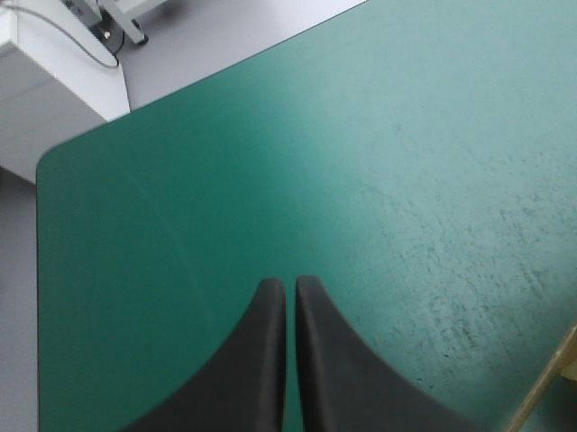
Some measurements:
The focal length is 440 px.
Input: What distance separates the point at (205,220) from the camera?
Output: 49.0cm
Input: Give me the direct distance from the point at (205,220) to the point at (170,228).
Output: 4.1cm
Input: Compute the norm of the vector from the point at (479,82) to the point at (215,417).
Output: 48.2cm
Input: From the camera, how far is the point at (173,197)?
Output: 51.6cm
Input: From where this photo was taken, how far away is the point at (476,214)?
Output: 41.2cm
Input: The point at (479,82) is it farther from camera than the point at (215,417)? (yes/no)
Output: yes
